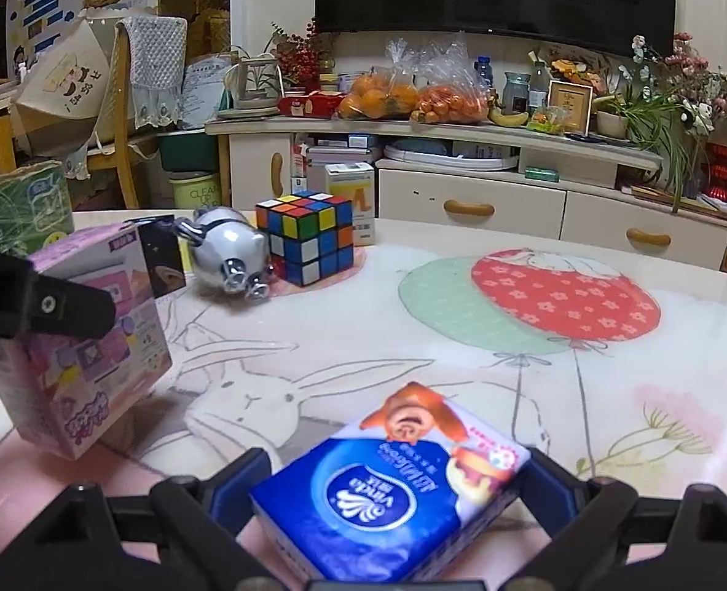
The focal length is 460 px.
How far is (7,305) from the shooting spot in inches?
3.98

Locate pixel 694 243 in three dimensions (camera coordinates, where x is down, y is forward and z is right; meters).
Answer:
(-0.165, 0.976, 0.864)

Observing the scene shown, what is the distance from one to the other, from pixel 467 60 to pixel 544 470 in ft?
4.049

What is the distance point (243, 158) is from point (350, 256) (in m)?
1.141

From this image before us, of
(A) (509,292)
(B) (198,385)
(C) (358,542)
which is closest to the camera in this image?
(C) (358,542)

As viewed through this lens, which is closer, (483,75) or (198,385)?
(198,385)

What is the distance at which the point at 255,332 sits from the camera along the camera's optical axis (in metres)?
0.243

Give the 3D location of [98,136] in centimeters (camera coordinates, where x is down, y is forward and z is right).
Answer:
(-54.7, 127.8, -88.0)

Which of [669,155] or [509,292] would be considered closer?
[509,292]

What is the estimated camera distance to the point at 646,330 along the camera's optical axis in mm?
238

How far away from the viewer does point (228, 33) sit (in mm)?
1434

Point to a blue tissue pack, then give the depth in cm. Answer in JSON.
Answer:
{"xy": [392, 502], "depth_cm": 9.9}

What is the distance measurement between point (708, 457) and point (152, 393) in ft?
0.836

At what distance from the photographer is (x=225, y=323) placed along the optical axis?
25.0 cm

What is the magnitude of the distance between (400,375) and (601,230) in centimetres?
106.0

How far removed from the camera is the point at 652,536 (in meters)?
0.072

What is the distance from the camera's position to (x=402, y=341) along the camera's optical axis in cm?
23.3

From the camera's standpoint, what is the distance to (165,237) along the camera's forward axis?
0.272m
